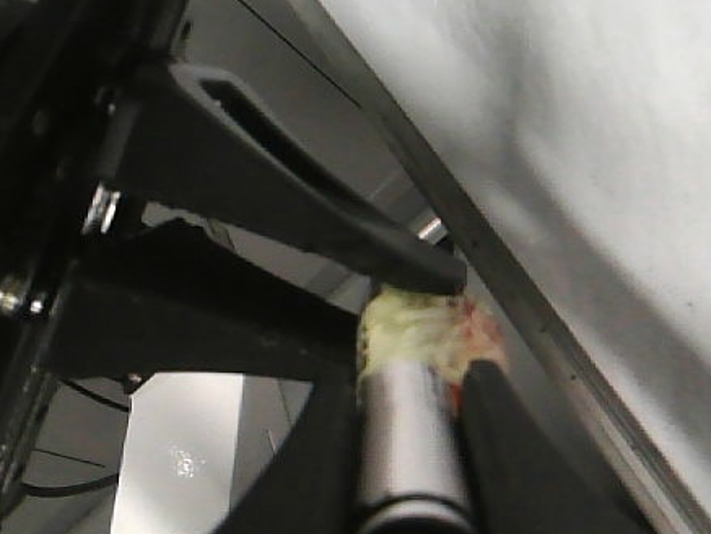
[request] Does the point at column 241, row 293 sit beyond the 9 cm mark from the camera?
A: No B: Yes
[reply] B
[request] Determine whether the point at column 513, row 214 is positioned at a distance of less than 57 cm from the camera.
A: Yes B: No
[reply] A
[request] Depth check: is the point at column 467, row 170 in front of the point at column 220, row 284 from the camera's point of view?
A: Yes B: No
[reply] B
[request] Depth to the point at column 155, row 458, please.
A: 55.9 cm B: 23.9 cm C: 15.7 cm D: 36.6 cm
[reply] A
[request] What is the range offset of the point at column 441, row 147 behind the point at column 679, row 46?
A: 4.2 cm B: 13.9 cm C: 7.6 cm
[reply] B
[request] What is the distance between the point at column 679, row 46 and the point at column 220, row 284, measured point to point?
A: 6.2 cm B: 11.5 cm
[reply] B
